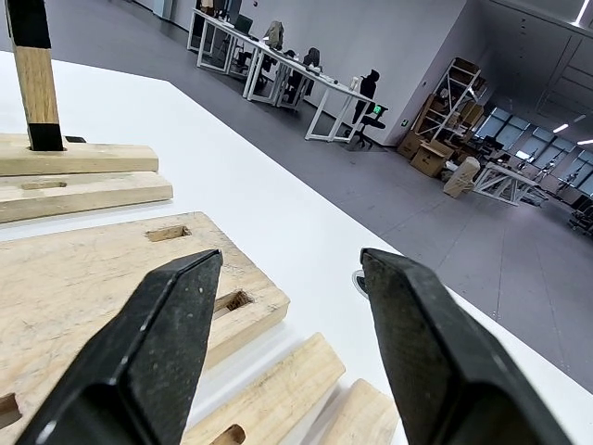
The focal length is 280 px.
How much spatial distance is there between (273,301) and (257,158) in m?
0.369

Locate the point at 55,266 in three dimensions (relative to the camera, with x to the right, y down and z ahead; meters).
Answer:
(-0.155, 0.017, 0.182)

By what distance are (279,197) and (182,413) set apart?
0.391 metres

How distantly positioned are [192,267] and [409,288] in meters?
0.057

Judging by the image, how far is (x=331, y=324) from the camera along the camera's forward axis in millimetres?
274

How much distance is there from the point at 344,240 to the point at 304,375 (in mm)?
248

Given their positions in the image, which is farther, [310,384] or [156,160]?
[156,160]

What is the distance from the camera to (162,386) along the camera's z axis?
0.202ft

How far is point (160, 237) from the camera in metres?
0.247

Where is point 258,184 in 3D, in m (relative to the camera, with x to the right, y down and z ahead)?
(-0.056, -0.088, 0.450)

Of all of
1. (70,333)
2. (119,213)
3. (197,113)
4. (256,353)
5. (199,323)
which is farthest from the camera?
(197,113)

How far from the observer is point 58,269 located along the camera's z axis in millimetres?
182

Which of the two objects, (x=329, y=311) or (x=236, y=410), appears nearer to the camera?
(x=236, y=410)

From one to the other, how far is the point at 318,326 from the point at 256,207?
0.197 meters

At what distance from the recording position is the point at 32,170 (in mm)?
254

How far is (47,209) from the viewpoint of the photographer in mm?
242

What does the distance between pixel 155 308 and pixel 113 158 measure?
0.308 m

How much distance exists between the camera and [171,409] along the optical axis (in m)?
0.065

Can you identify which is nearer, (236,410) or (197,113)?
(236,410)

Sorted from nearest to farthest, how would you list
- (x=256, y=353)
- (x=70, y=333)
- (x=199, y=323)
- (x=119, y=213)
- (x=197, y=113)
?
(x=199, y=323), (x=70, y=333), (x=256, y=353), (x=119, y=213), (x=197, y=113)

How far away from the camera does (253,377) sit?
0.203 meters

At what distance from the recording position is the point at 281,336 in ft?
0.787

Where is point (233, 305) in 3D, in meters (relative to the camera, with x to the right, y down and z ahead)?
(-0.049, 0.053, 0.230)
